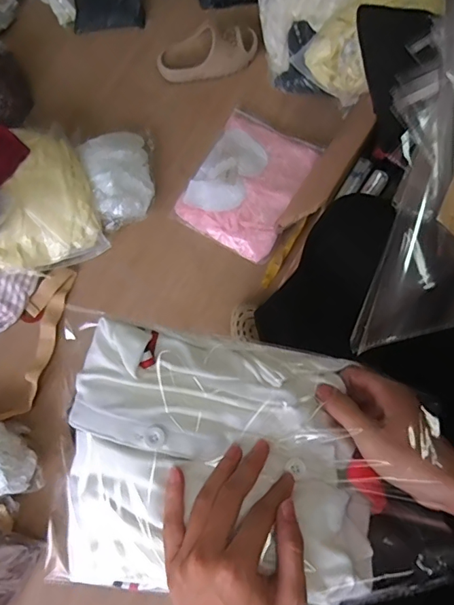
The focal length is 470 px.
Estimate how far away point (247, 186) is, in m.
1.057
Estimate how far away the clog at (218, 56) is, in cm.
113.6
